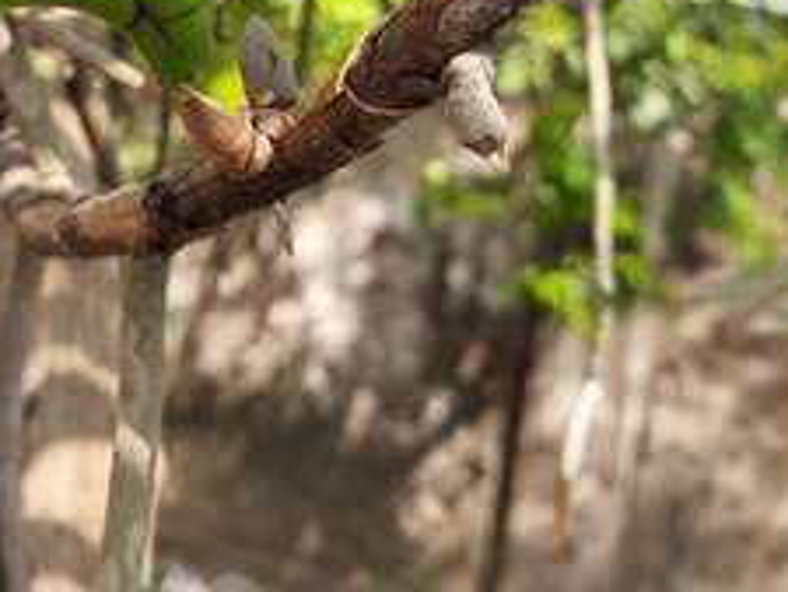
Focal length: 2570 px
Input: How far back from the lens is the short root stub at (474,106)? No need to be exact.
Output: ~16 in
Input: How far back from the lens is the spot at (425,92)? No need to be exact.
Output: ~17 in
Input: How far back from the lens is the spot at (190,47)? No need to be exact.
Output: ~18 in
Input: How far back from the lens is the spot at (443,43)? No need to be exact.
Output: ~17 in
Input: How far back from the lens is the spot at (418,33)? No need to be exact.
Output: ~17 in
